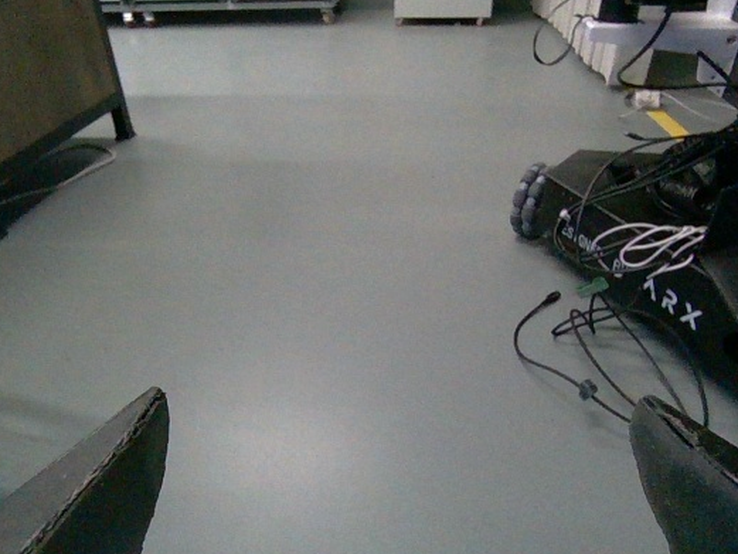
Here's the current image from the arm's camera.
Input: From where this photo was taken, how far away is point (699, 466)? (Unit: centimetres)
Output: 8.3 cm.
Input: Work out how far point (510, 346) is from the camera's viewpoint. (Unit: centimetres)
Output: 88.7 cm.
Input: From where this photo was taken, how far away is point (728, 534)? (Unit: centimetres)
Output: 7.8 cm.
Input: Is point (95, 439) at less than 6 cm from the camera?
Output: No.
